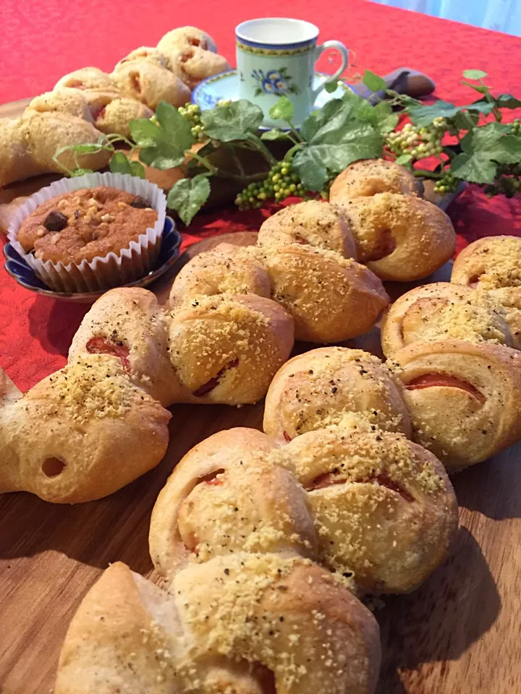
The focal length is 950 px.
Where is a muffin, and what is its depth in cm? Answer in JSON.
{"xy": [91, 231], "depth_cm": 47.0}
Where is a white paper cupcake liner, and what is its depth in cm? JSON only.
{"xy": [98, 265], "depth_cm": 46.0}
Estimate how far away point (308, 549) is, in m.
0.331
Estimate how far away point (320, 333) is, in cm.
42.7
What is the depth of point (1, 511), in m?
0.370
